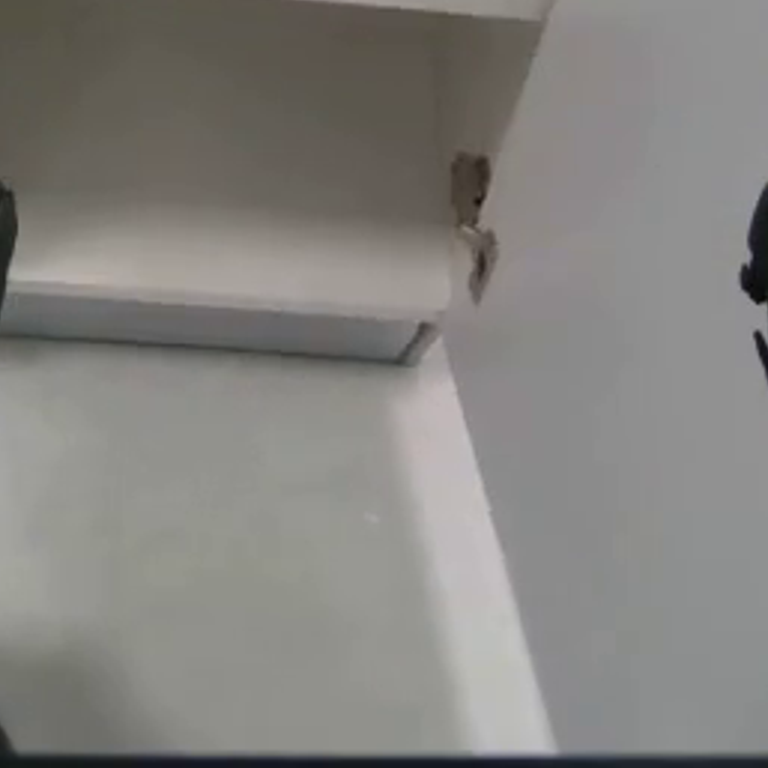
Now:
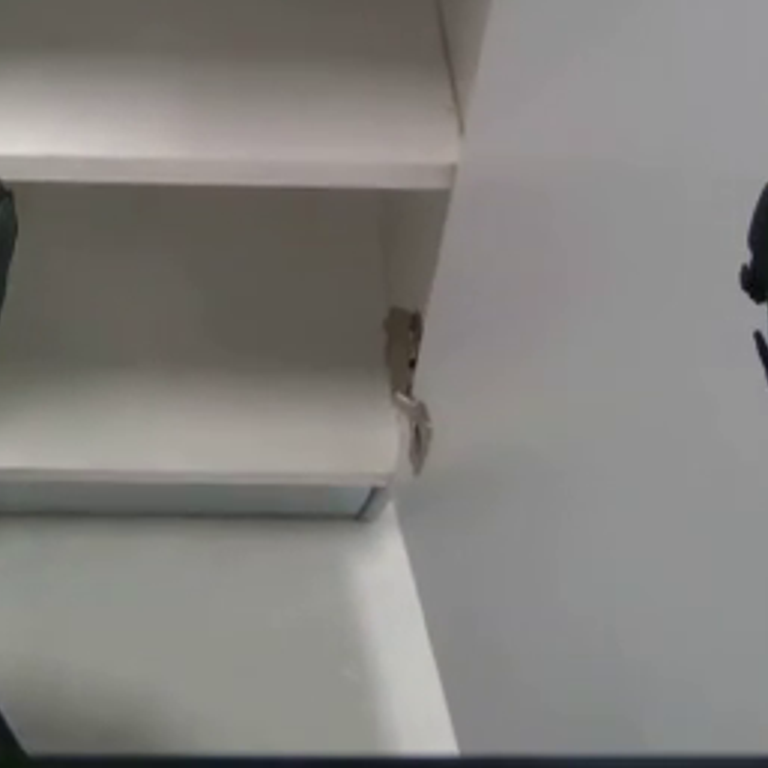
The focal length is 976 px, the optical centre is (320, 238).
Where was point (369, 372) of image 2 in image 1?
[433, 213]
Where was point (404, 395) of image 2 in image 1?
[469, 227]
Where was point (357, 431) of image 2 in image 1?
[415, 272]
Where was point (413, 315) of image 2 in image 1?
[482, 159]
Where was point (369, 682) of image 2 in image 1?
[406, 499]
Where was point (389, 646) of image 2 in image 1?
[425, 470]
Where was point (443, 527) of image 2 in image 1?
[500, 339]
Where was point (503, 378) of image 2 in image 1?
[588, 175]
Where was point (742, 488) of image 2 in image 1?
out of view
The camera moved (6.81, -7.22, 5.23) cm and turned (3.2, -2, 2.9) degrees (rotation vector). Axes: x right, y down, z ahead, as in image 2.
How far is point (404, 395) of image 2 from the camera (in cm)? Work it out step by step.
In image 1: (469, 227)
Lens distortion: small
With the camera's turn undone = (469, 227) rotated by (-3.2, 2, -2.9) degrees = (505, 273)
Disparity in y = 273 - 395 = -122 px
Pixels from centre = 273 - 238 = 35 px
Depth = (focal length * move down - pixels from centre * move ahead) / disparity = (976 * (-7.22) - 35 * 5.23) / (-122) = (-7046.72 - 183.05) / (-122) = -7229.77 / (-122) = 59.3 cm
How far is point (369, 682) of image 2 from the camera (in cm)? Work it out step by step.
In image 1: (406, 499)
Lens distortion: small
With the camera's turn undone = (406, 499) rotated by (-3.2, 2, -2.9) degrees = (457, 554)
Disparity in y = 554 - 682 = -128 px
Pixels from centre = 554 - 238 = 316 px
Depth = (focal length * move down - pixels from centre * move ahead) / disparity = (976 * (-7.22) - 316 * 5.23) / (-128) = (-7046.72 - 1652.68) / (-128) = -8699.4 / (-128) = 68.0 cm
